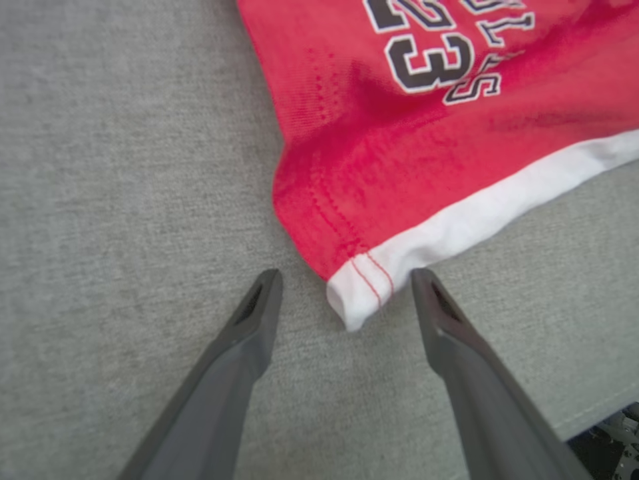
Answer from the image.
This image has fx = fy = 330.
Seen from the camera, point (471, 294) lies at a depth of 110 mm.
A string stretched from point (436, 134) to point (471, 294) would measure 55 mm.
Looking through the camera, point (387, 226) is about 97 mm away.
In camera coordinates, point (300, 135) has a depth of 85 mm.
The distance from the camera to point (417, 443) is 103 mm.
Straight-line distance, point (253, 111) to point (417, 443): 115 mm.
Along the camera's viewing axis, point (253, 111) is 101 mm out.
